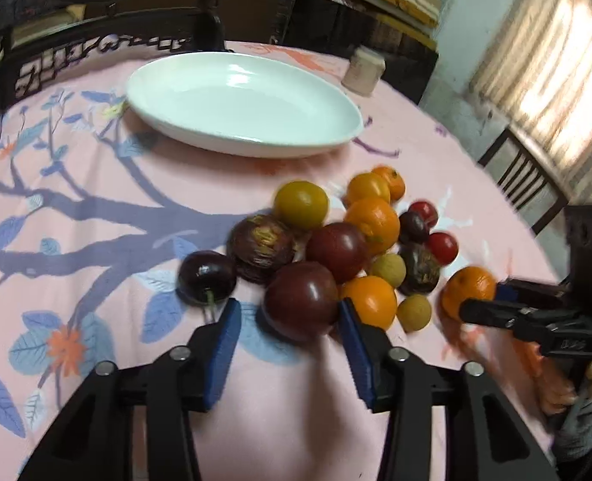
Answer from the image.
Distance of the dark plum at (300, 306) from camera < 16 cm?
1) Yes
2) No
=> 1)
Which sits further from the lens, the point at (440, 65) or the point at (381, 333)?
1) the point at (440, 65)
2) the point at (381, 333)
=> 1)
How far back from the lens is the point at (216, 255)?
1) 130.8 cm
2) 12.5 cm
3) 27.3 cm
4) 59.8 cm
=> 2)
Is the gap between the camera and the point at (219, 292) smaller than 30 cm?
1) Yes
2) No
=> 1)
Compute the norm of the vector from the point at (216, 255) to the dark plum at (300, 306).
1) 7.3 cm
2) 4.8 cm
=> 2)
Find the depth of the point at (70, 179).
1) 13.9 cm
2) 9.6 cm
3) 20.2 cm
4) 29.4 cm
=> 1)
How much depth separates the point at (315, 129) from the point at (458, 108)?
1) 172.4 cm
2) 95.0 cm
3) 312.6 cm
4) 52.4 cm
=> 2)
